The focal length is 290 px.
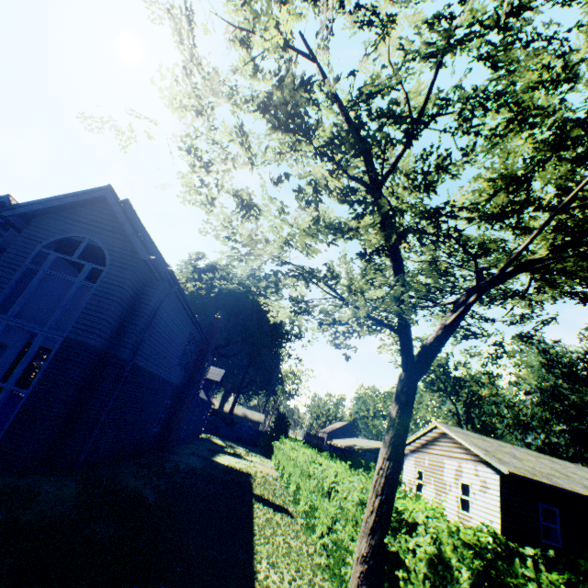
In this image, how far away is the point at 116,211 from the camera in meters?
10.4

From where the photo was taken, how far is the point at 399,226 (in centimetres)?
924

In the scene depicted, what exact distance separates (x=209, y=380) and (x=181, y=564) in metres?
24.5

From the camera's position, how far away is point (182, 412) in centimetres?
1805

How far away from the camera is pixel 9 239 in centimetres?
1681

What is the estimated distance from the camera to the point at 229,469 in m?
17.9

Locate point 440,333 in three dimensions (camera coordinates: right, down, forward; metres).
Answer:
(3.54, 0.97, 7.11)

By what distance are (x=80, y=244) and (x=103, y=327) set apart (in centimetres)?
363

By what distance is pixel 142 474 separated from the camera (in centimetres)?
1065

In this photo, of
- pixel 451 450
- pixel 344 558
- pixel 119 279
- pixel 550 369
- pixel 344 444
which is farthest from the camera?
pixel 550 369

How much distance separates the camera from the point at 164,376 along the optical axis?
14766mm

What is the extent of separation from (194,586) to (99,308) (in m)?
7.75

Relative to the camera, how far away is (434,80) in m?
5.55

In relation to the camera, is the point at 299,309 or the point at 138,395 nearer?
the point at 299,309

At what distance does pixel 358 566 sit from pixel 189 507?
666 centimetres

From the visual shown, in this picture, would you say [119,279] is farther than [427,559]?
Yes

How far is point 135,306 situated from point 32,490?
573 centimetres

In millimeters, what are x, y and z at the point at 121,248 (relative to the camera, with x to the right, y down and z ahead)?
(-6093, -1609, 10398)

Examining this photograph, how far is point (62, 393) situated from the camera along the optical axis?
8.42 meters

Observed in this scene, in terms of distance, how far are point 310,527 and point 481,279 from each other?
33.3 feet

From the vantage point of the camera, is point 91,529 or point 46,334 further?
point 46,334

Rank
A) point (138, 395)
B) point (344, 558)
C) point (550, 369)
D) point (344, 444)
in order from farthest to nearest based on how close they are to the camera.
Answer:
point (550, 369)
point (344, 444)
point (138, 395)
point (344, 558)

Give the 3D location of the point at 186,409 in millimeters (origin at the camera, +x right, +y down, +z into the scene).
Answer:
(-6900, 7433, 18953)
